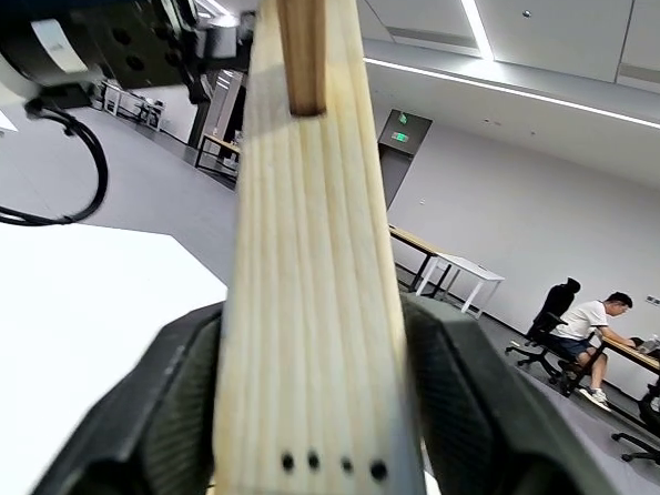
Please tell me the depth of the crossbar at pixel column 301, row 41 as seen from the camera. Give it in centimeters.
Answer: 8.6cm
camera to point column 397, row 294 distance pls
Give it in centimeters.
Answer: 8.2cm
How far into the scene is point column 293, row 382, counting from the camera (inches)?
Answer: 2.8in
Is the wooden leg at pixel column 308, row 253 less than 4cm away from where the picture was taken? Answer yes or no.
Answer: no
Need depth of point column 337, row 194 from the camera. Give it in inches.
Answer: 3.6in
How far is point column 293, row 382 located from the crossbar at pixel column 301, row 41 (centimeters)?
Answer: 8.1cm
